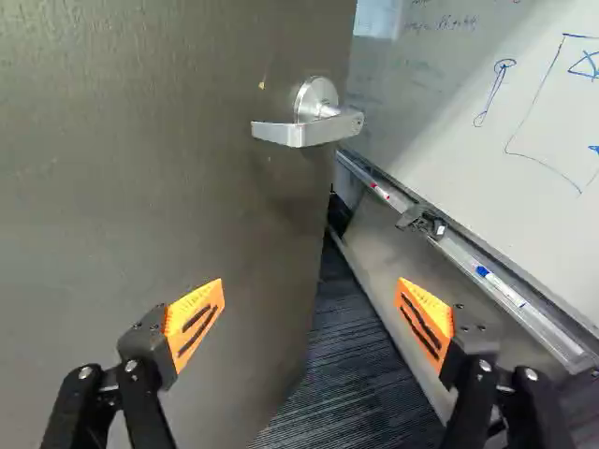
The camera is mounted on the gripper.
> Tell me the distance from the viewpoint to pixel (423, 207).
It's about 69.5 centimeters away.
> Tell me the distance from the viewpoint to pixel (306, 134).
It's about 24.0 centimeters away.
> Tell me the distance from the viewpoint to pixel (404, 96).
It's about 79.0 centimeters away.
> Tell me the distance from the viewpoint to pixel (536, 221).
It's about 47.1 centimeters away.
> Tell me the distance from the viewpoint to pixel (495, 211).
It's about 54.9 centimeters away.
